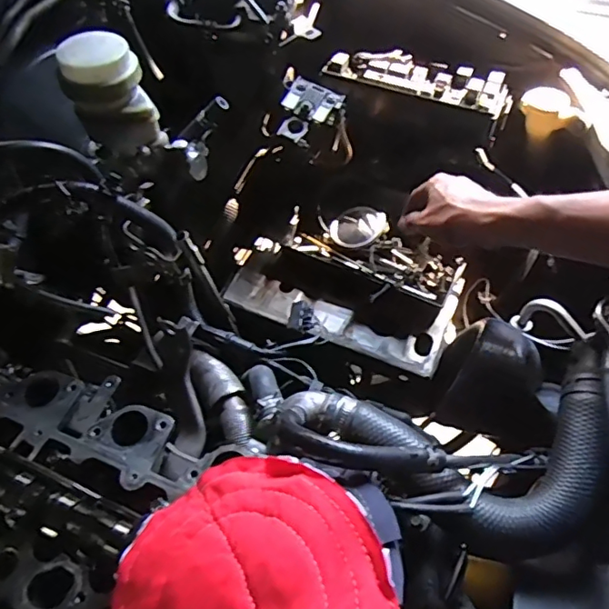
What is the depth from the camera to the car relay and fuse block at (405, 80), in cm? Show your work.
Edges: (334, 54), (511, 103)
Real size parallel to the image plane ~ 22.8 cm
Apparent size = sqrt((511 - 334)**2 + (103 - 54)**2) = 184 px
Focal length ~ 540 px
Depth = focal length * real size / apparent size = 540 * 22.8 / 184 = 66.9 cm
